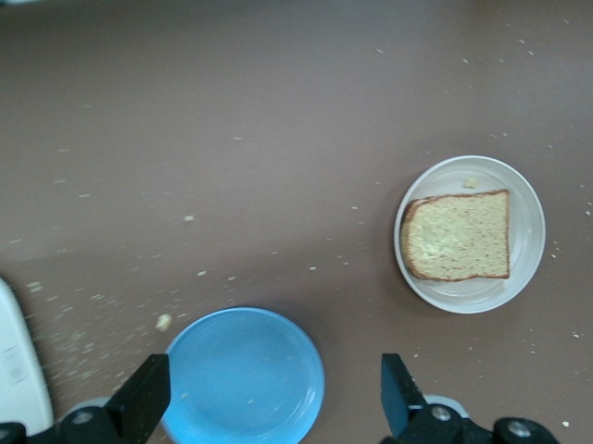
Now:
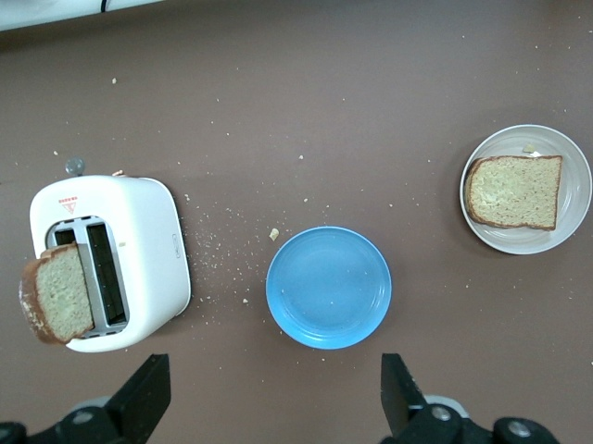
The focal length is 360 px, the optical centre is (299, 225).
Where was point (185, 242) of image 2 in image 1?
[38, 349]
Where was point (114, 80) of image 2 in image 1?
out of view
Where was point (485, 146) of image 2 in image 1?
[421, 184]
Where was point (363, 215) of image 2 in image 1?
[279, 285]
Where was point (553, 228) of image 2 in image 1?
[507, 276]
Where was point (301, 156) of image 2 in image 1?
[190, 217]
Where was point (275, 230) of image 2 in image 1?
[165, 317]
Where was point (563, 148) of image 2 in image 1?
[508, 180]
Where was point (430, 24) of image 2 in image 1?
[338, 36]
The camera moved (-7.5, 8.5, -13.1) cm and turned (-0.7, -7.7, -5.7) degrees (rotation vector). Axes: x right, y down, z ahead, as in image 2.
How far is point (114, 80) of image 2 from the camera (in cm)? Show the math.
Match in image 1: out of view, so can't triangulate
Depth ≈ 58.1 cm
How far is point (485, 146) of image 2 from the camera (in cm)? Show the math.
Match in image 1: (421, 184)
Lens distortion: small
Corrected for the turn = (421, 184) rotated by (0.7, 7.7, 5.7) degrees = (482, 193)
Disparity in y = 193 − 146 = 47 px
Pixels from centre = 193 − 225 = -32 px
Depth = (focal length × move down − pixels from centre × move ahead) / disparity = (360 × 8.5 − (-32) × (-13.1)) / 47 = (3060 − 419.2) / 47 = 2640.8 / 47 = 56.2 cm
